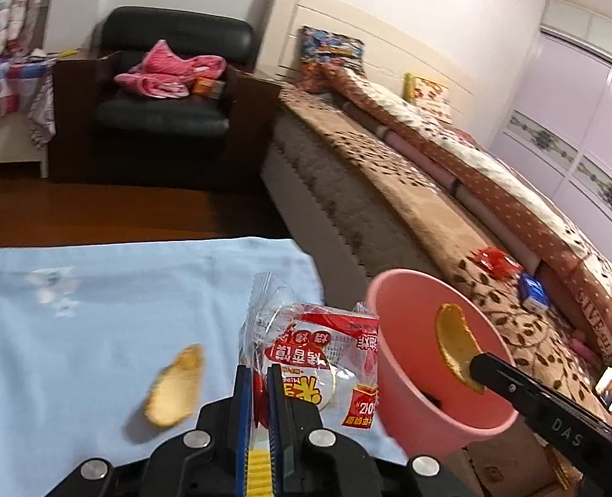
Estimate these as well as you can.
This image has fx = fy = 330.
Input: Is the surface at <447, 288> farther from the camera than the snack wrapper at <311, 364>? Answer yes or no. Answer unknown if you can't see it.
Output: Yes
